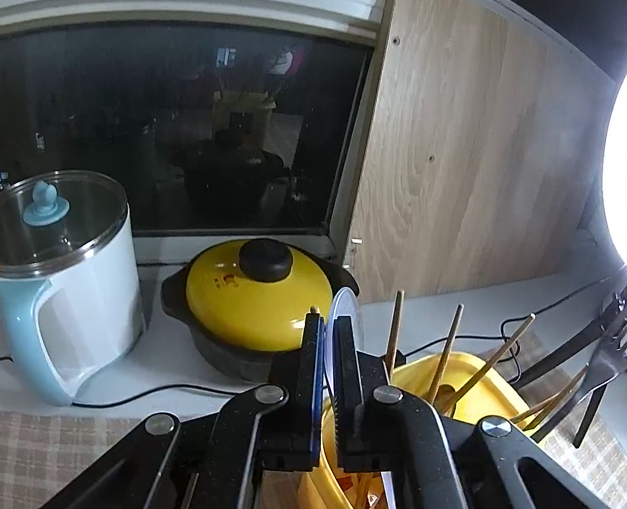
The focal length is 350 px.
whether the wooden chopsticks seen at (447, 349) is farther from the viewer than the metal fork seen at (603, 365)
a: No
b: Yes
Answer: b
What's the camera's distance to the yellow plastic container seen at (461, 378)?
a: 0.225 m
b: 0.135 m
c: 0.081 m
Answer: a
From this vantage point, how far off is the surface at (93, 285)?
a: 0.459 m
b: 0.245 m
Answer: b
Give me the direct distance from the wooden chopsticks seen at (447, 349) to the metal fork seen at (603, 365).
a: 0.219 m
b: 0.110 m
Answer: b
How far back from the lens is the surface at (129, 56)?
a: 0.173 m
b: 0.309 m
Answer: b
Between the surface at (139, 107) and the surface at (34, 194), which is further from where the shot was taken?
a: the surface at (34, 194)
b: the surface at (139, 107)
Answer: b
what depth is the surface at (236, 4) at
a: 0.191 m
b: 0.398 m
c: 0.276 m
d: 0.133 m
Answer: c
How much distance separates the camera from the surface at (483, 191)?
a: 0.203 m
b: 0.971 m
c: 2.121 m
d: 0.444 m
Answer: d
